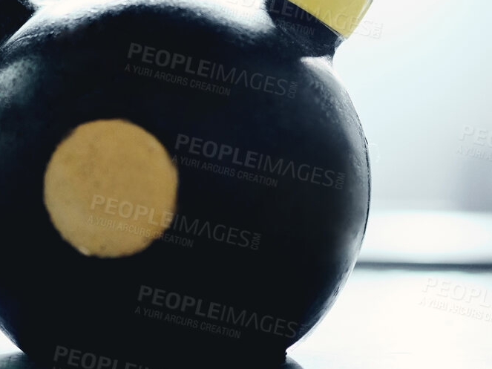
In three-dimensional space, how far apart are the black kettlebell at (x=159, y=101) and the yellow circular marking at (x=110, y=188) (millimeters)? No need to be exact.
37 millimetres

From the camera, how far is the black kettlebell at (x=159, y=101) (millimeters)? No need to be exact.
441 millimetres

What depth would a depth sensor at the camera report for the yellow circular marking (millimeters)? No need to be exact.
439 millimetres

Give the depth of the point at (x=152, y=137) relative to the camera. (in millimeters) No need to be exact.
439 millimetres

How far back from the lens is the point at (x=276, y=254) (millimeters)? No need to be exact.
447 millimetres

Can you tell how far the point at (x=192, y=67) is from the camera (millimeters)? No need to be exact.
448 millimetres

